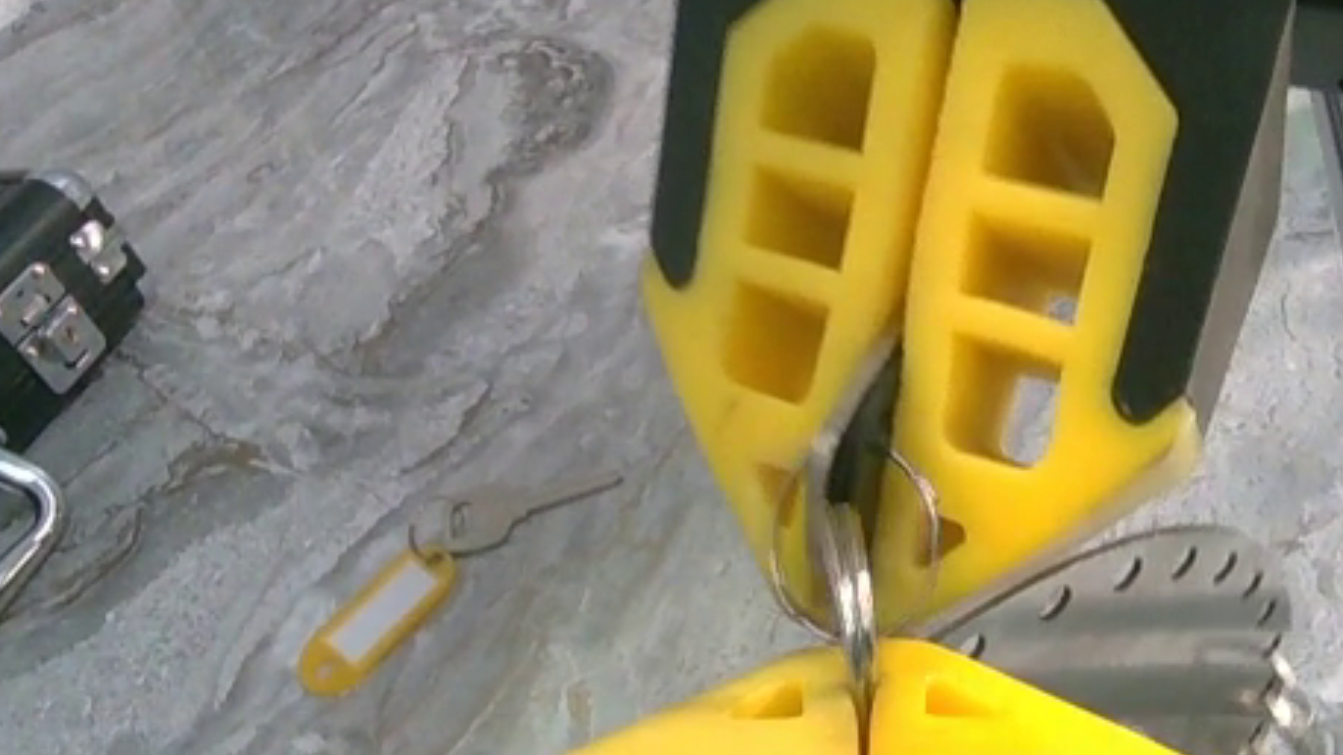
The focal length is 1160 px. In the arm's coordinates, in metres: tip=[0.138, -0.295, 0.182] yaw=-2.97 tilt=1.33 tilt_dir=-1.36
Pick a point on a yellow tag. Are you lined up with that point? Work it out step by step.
Yellow tag: at (398, 600)
Where the gripper would land if lowered vertically: below the picture
Error right in the picture: about -0.156 m
Error up in the picture: about 0.139 m
Picture right, in the arm's axes = (cos(yaw), sin(yaw)) = (cos(-2.97), sin(-2.97)) = (-0.985, -0.171)
Picture up, in the arm's axes = (-sin(yaw), cos(yaw)) = (0.171, -0.985)
Move = error right * picture right + error up * picture up = -0.156 * (-0.985, -0.171) + 0.139 * (0.171, -0.985) = (0.177, -0.110) m
New position = tip + move = (0.138, -0.295) + (0.177, -0.110) = (0.315, -0.405) m
Length of the move = sqrt(0.177^2 + (-0.110)^2) = 0.208 m
Lined up (within 0.02 m)? 0.208 >= 0.02, so no
